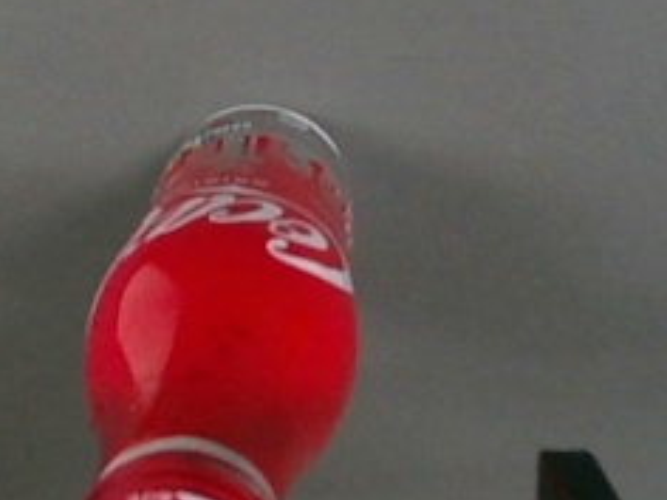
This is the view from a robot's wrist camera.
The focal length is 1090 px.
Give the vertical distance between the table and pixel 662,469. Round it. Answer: 0cm
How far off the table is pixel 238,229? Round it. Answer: 10cm
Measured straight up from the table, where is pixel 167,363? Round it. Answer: 13cm
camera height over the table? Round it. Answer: 30cm
